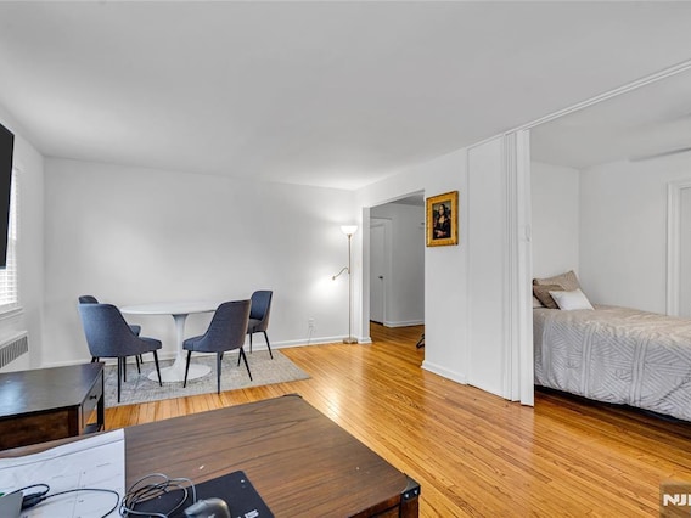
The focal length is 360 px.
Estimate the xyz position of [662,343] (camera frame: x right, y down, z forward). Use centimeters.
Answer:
(232, 62, 263)

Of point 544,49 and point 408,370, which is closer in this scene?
point 544,49

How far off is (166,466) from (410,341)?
5.04 m

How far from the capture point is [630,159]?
421 centimetres

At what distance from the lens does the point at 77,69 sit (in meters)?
2.16

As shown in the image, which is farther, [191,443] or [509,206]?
[509,206]

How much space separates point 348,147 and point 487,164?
1342 mm

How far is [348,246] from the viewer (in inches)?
221

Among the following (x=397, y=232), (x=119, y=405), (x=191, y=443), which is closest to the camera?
(x=191, y=443)

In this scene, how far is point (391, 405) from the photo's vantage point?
3043 millimetres

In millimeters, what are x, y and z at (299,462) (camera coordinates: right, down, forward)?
(-106, 476, 845)

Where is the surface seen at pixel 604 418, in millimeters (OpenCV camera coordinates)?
(2010, 1243, 2797)

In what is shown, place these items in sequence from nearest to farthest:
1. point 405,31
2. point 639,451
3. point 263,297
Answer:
1. point 405,31
2. point 639,451
3. point 263,297

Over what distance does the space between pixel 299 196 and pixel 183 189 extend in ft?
5.09

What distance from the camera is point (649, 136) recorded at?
3.42 metres

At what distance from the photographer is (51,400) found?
1.50 metres

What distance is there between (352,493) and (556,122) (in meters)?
3.32

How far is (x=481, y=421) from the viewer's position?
273 centimetres

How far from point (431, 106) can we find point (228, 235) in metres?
3.17

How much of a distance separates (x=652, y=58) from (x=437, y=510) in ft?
8.97

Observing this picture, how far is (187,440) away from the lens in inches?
36.6

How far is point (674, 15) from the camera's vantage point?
1709 mm

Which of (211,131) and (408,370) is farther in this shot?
(408,370)
